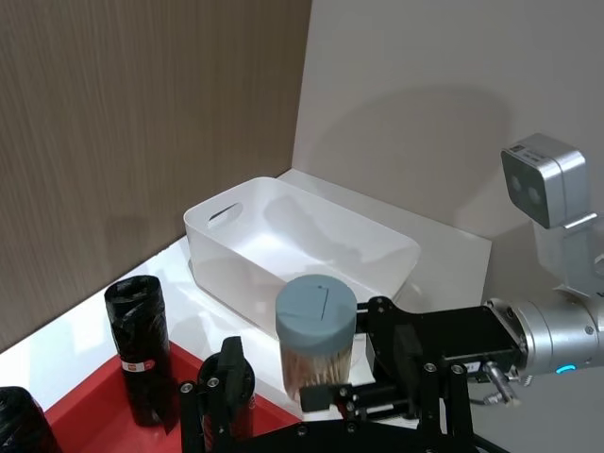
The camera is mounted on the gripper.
Q1. Check: the white box at <246, 274> nearer than 0.2 metres to camera?
(A) Yes
(B) No
A1. (B)

Q2. Check: the spot at pixel <477, 119> nearer than 0.4 metres to camera?
(A) Yes
(B) No
A2. (B)

Q3. Check: the spot at pixel <394, 155> nearer than 0.4 metres to camera?
(A) Yes
(B) No
A3. (B)

Q4. Check: the spot at pixel <352, 403> nearer than 0.1 metres to camera?
(A) Yes
(B) No
A4. (B)

